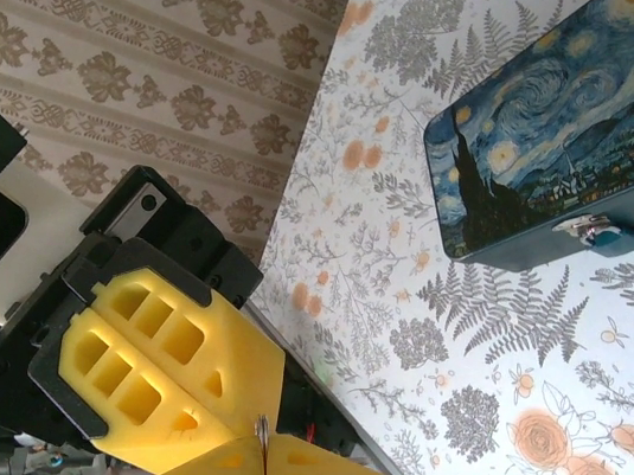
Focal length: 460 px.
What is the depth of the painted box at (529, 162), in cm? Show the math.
Physical span ≈ 15.7 cm
Edge pixels: (529, 46), (529, 267)
Apparent span = 267 − 46 = 221 px
Depth = focal length × physical span / apparent span = 460 × 15.7 / 221 = 32.7 cm
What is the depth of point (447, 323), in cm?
43.1
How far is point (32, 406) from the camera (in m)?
0.17
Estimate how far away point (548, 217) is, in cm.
28.8
